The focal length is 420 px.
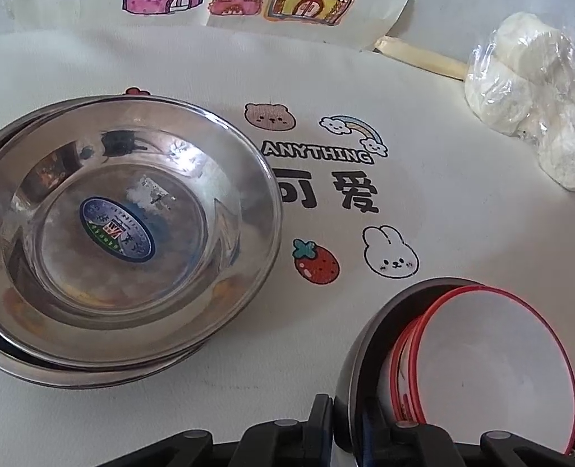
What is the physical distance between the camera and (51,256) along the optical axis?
0.177 metres

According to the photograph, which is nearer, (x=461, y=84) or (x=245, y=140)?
(x=245, y=140)

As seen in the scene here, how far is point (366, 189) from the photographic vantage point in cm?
29.1

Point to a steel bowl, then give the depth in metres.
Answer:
(354, 368), 0.134 metres

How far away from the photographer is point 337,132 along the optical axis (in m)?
0.323

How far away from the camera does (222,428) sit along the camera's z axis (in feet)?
0.544

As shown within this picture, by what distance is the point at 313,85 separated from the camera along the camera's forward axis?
0.354m

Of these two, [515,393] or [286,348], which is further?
[286,348]

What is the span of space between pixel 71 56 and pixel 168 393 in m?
0.275

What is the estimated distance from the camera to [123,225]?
200mm

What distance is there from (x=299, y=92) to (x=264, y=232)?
187 mm

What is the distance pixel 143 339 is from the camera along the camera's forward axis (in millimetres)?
156

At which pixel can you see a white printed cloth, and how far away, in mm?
(401, 87), 409 mm

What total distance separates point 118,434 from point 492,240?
294 millimetres

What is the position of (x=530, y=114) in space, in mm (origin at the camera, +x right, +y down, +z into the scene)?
(268, -148, 411)

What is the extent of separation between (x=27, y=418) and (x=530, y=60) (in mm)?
502

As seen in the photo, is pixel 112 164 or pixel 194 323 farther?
pixel 112 164

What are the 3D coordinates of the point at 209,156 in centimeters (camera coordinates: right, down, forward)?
(-4.3, -4.3, 22.4)

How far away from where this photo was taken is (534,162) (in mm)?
432
